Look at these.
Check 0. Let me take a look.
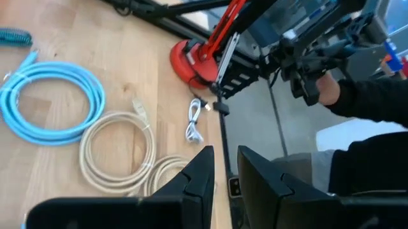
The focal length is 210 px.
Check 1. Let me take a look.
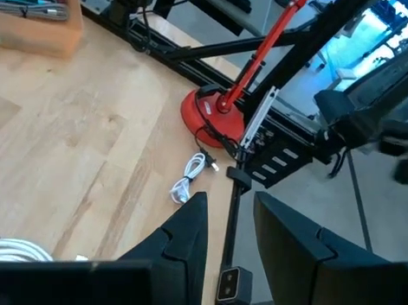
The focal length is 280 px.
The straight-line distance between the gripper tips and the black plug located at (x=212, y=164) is 42.5 cm.
